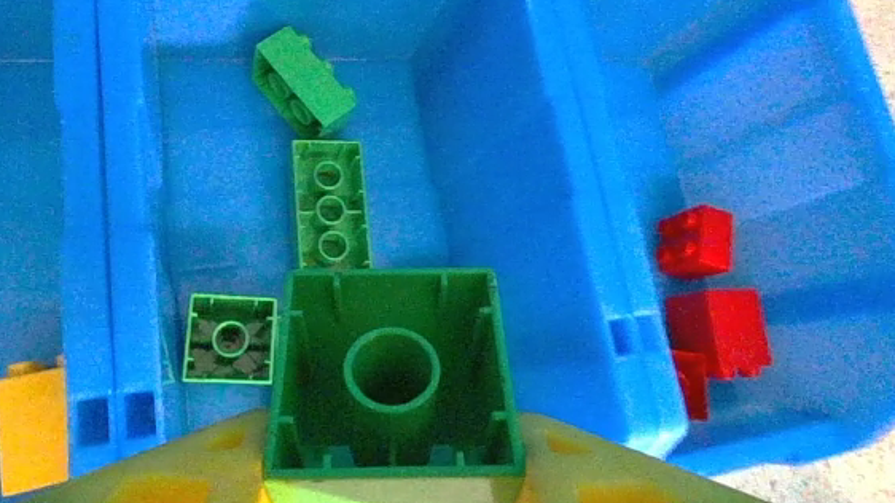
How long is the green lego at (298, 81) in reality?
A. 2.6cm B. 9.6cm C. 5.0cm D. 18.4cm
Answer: C.
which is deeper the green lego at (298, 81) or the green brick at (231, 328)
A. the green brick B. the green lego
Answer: B.
